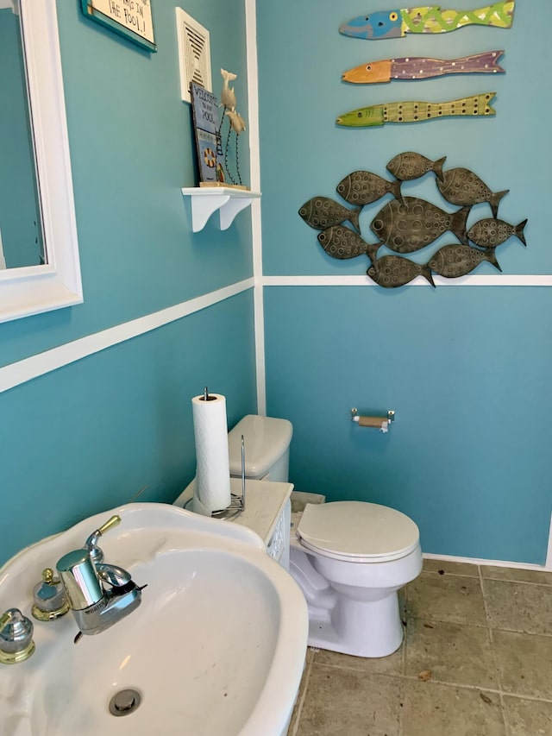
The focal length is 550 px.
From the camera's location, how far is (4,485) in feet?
2.98

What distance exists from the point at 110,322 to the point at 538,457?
1802 mm

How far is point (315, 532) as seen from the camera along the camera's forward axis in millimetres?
1848

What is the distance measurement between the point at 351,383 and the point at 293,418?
0.30 m

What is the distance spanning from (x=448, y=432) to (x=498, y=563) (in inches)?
24.5

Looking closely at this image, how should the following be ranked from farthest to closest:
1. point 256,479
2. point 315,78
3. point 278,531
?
point 315,78
point 256,479
point 278,531

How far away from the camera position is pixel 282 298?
2.29 m

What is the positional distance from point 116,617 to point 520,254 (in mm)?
1867

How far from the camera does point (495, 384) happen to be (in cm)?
217

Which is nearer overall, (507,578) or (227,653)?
(227,653)

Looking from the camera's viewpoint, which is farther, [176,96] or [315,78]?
[315,78]

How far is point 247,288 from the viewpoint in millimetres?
2182

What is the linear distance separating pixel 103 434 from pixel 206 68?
3.67 ft

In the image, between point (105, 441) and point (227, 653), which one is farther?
point (105, 441)

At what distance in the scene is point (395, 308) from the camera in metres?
2.19

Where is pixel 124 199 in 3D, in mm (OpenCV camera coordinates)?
(-333, -370, 1207)

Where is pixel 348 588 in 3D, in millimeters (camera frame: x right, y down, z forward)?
(237, 725, 1804)

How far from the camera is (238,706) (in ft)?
2.66

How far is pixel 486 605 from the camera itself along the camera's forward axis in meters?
2.11

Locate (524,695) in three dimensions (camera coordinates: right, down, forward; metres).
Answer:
(0.78, 1.02, 1.71)

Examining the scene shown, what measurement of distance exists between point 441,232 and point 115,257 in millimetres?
1349

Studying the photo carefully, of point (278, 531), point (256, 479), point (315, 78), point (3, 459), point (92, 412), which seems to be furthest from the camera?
point (315, 78)

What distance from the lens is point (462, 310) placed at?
2.13 m
